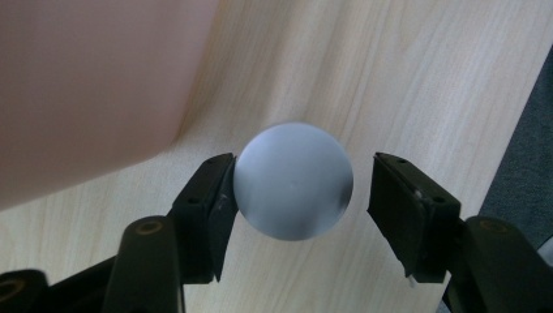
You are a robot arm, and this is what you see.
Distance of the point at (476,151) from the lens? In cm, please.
15.1 centimetres

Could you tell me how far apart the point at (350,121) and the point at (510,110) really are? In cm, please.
8.6 centimetres

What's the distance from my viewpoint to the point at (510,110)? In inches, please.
5.8 inches

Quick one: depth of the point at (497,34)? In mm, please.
144 millimetres

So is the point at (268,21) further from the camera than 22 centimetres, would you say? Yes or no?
no

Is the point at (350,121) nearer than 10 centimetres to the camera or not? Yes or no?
no

